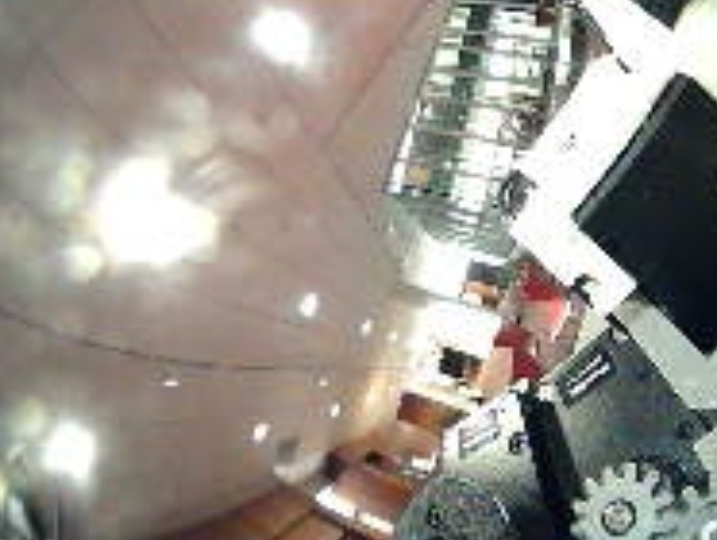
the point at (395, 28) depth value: 301 cm
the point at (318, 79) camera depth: 250 cm
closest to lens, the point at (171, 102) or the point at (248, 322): The point at (171, 102)
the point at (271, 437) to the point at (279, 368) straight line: 110 cm
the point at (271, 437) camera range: 371 cm
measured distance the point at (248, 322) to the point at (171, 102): 203 cm
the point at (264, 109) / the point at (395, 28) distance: 229 cm
